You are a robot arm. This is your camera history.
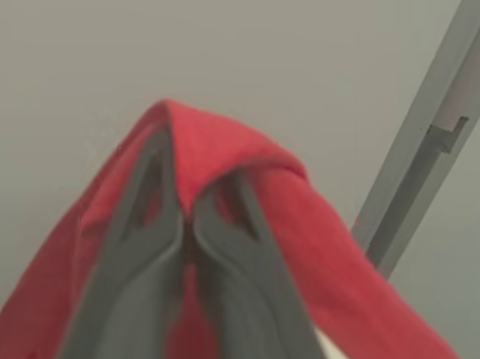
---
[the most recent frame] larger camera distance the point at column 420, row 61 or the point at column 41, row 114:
The point at column 420, row 61
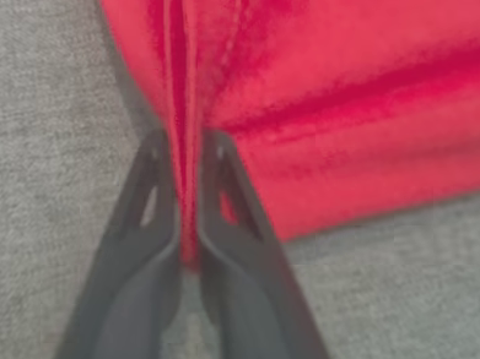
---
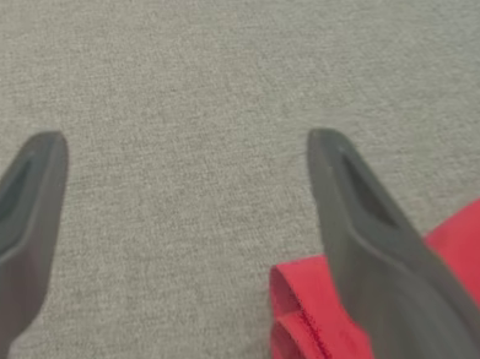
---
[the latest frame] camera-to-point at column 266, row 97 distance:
0.25m
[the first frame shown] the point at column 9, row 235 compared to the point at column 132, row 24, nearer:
The point at column 132, row 24
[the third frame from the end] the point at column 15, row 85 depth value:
0.34m
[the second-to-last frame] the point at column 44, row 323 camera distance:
0.12m
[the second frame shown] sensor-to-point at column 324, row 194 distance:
0.12m
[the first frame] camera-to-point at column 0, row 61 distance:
0.33m
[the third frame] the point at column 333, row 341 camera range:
0.17m
